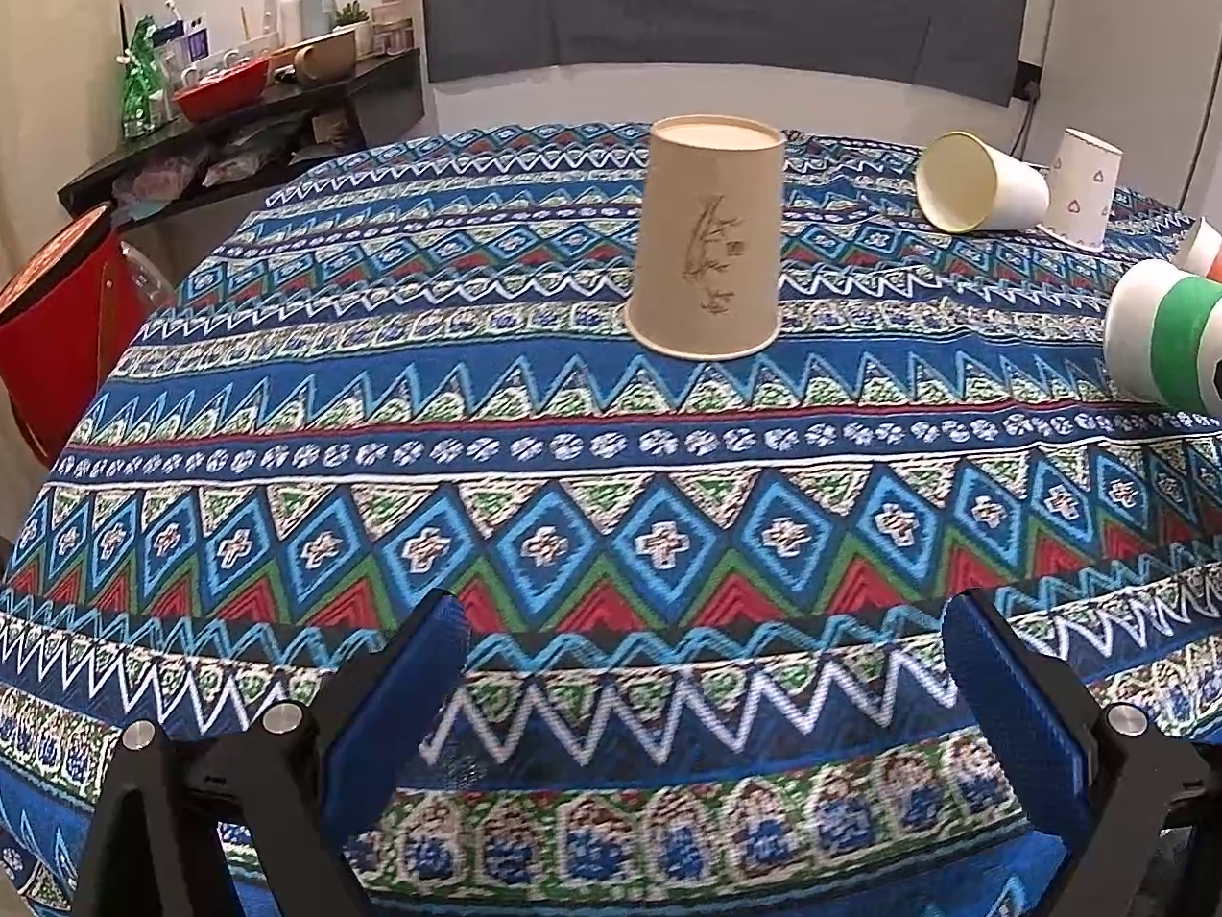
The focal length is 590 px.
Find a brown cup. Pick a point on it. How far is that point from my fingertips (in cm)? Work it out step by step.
Where the fingertips would meet: pixel (699, 584), depth ≈ 13.1 cm
Brown cup: pixel (711, 217), depth ≈ 20.4 cm
Ahead = object depth - fingertip depth = 20.4 - 13.1 = 7.3 cm
Right of the fingertips ≈ 0.4 cm
Down from the fingertips ≈ -11.1 cm
Distance = √(ahead² + right² + down²) = √(7.3² + 0.4² + (-11.1)²) = 13.3 cm
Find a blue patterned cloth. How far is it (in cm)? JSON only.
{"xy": [706, 780], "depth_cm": 11.6}
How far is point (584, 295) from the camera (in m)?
0.275
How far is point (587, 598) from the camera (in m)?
0.155
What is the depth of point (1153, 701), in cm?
12.0
